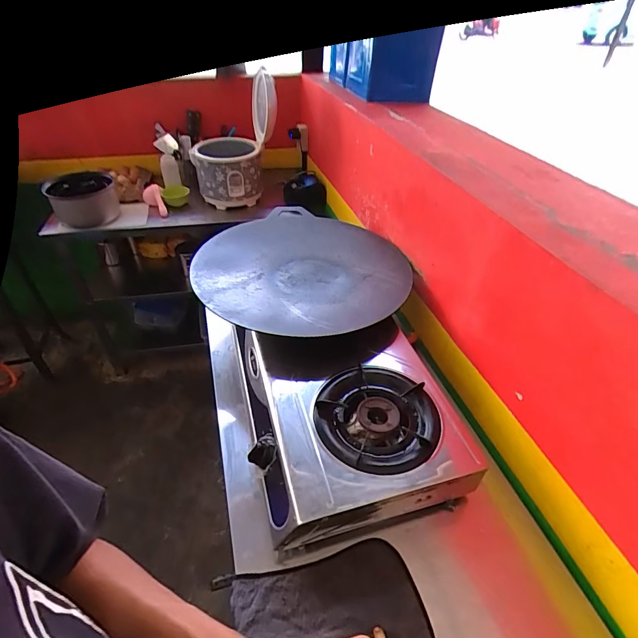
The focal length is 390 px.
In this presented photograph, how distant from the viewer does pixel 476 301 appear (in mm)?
827

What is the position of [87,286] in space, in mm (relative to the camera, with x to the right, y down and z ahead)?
(-1107, -155, 1874)

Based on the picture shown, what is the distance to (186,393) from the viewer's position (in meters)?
1.938

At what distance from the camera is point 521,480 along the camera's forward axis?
729 mm

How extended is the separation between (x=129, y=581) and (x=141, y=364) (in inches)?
74.21

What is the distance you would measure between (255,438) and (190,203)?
4.191 ft

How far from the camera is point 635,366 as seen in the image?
486 mm

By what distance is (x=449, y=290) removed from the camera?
933 mm

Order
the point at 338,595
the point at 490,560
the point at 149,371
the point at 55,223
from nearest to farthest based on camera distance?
the point at 338,595 < the point at 490,560 < the point at 55,223 < the point at 149,371

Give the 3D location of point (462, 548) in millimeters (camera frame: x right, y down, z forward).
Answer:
(255, 407, 695)

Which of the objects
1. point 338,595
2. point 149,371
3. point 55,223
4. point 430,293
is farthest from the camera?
point 149,371

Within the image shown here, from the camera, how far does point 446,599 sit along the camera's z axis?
673 mm

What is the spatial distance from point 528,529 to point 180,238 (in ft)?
5.876

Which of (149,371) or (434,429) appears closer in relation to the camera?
(434,429)

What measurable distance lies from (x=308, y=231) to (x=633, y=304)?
86.3 cm

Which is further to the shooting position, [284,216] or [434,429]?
[284,216]

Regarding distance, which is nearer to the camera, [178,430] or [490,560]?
[490,560]

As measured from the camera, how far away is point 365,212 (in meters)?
1.277

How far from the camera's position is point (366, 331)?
801mm

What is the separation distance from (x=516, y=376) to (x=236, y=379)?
0.587 meters

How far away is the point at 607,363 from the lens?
0.535m

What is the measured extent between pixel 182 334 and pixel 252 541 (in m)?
1.556

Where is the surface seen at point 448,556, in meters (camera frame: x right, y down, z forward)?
(0.231, 0.424, 0.698)
